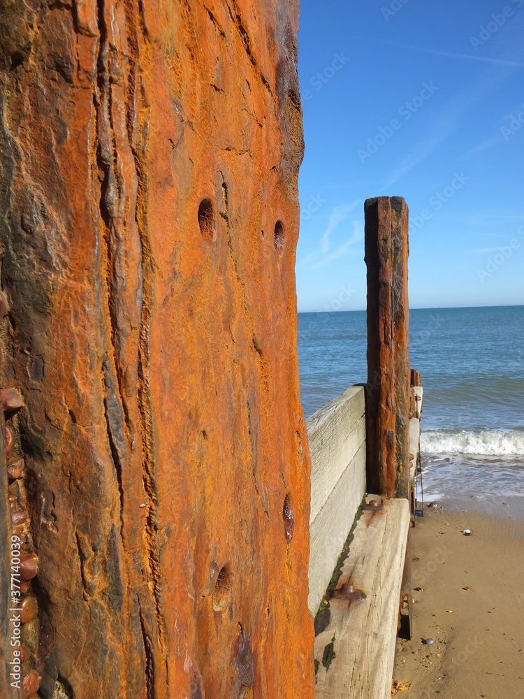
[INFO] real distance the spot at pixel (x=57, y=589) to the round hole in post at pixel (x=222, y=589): 14.2 centimetres
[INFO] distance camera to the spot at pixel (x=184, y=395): 70.3 centimetres
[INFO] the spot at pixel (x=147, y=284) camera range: 68.5 centimetres
